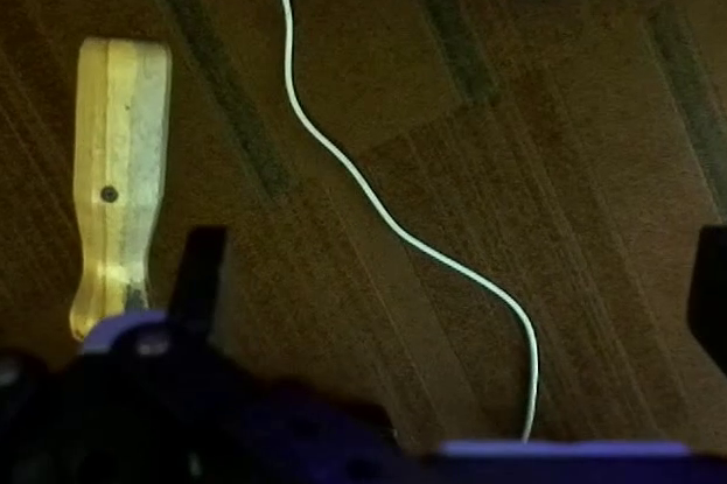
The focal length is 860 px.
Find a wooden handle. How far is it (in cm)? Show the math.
Location: (120, 63)
Edges: (73, 188), (162, 192)
Apparent size = √((162 - 73)² + (192 - 188)²) = 89 px
True size ≈ 3.5 cm
Distance = focal length · true size / apparent size = 860 · 3.5 / 89 = 33.8 cm
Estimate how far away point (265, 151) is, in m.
1.222
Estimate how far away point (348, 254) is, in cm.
126.3
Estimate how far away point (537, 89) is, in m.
1.252
